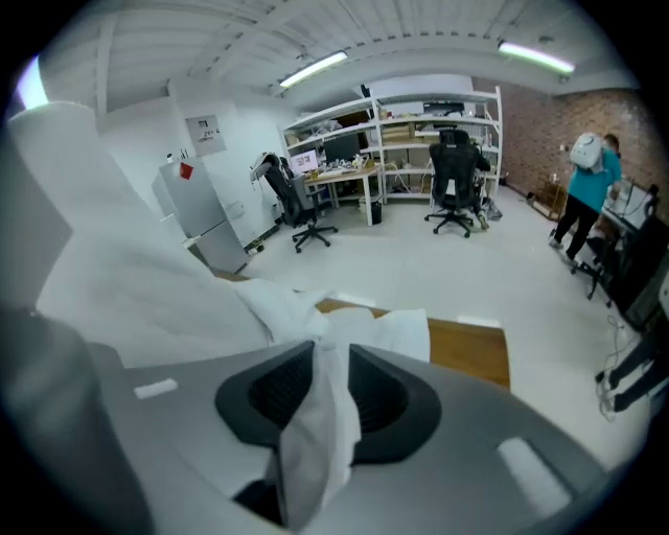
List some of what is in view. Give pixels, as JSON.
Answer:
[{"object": "white pillowcase", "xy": [350, 329]}]

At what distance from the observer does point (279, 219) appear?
8.411 feet
